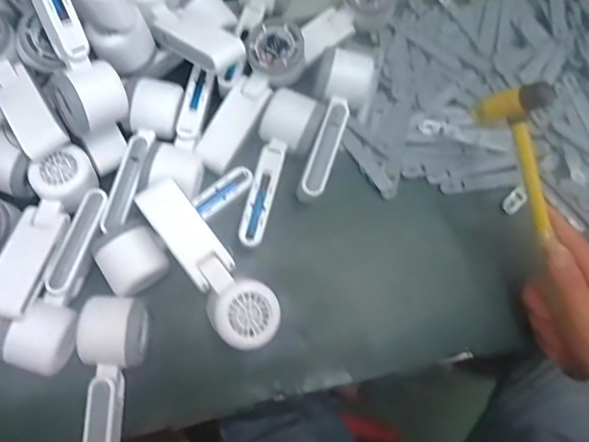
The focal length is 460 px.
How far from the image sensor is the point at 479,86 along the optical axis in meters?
0.535

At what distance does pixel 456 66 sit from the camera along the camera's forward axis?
0.538m

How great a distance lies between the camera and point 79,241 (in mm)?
410

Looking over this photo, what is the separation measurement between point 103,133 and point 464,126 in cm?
38.1

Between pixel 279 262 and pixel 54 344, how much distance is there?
0.223 meters

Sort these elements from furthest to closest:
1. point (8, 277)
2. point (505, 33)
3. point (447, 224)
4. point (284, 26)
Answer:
1. point (505, 33)
2. point (447, 224)
3. point (284, 26)
4. point (8, 277)

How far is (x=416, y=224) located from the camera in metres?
0.508

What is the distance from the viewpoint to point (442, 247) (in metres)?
0.507

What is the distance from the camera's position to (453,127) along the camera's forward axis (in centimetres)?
52.2

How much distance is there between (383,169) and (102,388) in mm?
344

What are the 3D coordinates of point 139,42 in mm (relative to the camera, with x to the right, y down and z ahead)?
(-150, -173, 419)

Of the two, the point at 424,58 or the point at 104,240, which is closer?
the point at 104,240

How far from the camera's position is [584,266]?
44.1cm

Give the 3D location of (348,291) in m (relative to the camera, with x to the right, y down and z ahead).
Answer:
(0.052, 0.070, 0.485)

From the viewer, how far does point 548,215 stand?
452 millimetres

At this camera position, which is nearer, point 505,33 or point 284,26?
point 284,26

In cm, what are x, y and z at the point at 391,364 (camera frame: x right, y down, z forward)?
(8.9, 13.5, 47.0)

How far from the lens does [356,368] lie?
0.462 metres

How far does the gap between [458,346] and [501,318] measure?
0.052 metres

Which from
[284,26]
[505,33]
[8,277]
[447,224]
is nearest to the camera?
[8,277]

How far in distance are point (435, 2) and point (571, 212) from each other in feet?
0.920

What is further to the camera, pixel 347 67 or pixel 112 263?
pixel 347 67

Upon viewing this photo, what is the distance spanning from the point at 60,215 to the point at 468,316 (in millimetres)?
406
